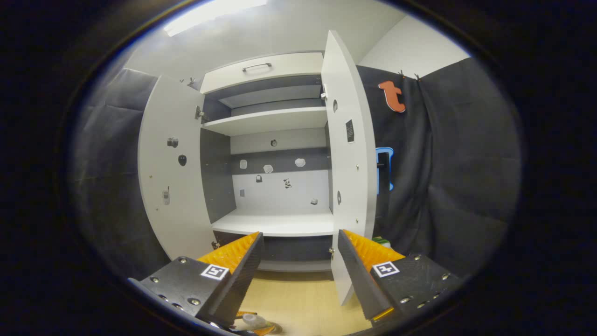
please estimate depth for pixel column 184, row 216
13.8 inches

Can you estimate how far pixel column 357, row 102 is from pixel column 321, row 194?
24.9 inches

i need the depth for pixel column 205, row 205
19.2 inches

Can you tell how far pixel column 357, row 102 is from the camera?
7.4 inches

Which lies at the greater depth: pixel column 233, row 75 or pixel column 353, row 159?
pixel column 233, row 75

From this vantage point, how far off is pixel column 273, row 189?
30.7 inches

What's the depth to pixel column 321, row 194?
30.2 inches

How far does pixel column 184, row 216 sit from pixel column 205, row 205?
5.4 inches

